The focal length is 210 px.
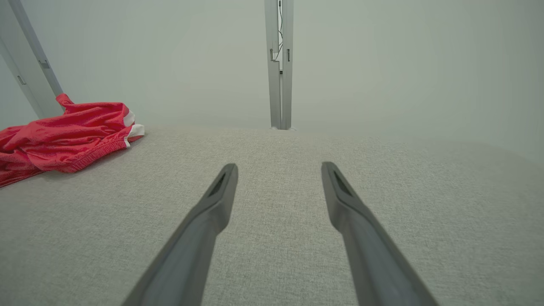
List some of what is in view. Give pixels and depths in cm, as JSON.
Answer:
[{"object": "garment", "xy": [63, 135], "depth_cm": 33.5}]

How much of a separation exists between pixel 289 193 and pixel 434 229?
0.163 metres

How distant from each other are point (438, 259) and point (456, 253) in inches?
0.86

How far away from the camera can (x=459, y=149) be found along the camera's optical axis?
1.218 feet

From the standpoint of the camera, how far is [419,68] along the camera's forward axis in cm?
59.1

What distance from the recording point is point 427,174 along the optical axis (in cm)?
30.3

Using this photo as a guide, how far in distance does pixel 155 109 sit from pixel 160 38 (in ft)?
0.912

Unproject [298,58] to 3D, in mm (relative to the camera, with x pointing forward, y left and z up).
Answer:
(646, -84, 290)

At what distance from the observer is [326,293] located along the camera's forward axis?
0.573 ft

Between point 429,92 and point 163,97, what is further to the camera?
point 163,97

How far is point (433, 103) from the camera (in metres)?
0.630

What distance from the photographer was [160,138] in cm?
42.4

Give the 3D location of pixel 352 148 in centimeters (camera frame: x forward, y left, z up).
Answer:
(37.1, -14.3, 0.5)

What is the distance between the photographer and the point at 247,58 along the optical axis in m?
0.677

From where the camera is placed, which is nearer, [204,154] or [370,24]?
[204,154]

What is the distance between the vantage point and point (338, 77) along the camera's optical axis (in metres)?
0.648

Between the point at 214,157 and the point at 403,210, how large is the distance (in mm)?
279

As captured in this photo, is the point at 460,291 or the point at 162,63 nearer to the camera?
the point at 460,291
